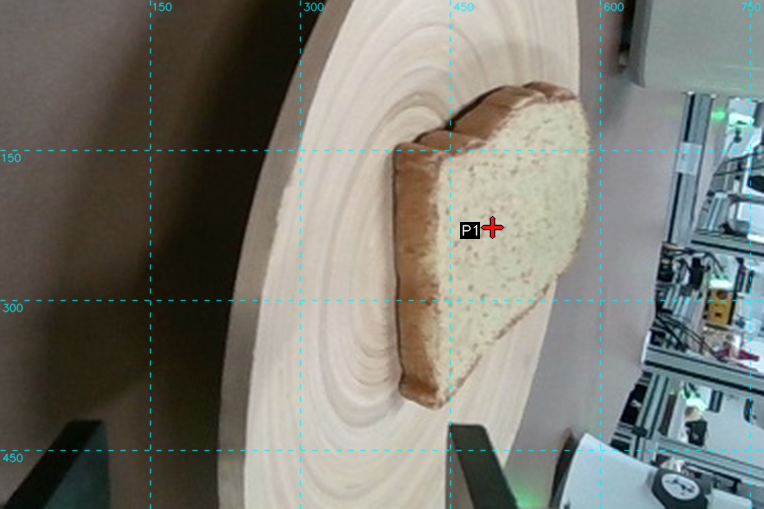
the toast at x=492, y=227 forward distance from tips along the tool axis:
0.18 m
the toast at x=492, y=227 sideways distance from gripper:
right 0.08 m
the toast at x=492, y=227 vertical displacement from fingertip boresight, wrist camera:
up 0.03 m
